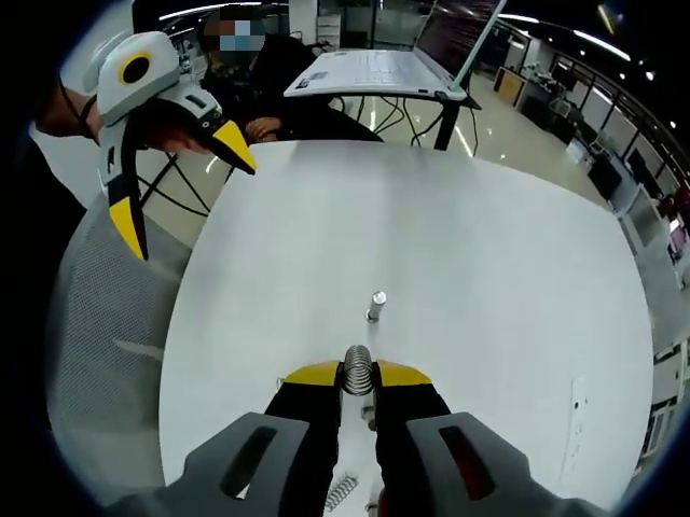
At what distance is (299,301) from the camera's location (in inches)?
9.61

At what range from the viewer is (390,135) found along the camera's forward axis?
169.8cm

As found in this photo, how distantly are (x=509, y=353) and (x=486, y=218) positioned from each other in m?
0.208

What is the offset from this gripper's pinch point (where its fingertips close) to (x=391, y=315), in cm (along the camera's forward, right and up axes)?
(11.4, 3.7, 0.6)

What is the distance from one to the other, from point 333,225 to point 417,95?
0.224 metres

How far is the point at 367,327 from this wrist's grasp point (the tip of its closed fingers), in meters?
0.107

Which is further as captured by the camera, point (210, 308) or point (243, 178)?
point (243, 178)

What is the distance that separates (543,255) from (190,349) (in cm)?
53.1

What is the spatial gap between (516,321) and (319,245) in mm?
275

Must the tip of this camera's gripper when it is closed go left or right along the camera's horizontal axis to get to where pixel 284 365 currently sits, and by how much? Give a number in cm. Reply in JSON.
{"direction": "left", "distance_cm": 7.5}

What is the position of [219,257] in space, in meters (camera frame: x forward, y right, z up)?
(0.267, -0.180, 0.007)

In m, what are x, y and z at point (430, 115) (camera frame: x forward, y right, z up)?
(2.046, 0.850, 1.638)

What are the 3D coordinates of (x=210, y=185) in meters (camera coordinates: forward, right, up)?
(1.456, -1.117, 0.606)

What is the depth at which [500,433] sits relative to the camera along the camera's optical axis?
0.543 ft

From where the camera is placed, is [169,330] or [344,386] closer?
[344,386]

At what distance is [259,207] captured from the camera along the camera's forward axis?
31.0 cm

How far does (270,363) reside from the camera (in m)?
0.209

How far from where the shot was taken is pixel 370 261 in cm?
27.1

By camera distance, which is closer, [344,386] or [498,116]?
[344,386]

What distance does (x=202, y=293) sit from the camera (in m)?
0.242

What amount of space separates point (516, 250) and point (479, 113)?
330.8cm

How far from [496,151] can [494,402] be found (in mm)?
2499

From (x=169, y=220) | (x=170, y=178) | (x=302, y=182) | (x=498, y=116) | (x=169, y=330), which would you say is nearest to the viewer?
(x=169, y=330)

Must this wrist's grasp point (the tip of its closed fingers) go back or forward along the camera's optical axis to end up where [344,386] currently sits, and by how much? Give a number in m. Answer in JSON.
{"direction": "back", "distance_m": 0.023}

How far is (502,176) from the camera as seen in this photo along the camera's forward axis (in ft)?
1.236

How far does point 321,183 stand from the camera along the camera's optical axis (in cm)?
33.5

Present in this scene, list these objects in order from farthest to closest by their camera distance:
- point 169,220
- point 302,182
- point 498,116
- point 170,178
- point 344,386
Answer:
1. point 498,116
2. point 170,178
3. point 169,220
4. point 302,182
5. point 344,386
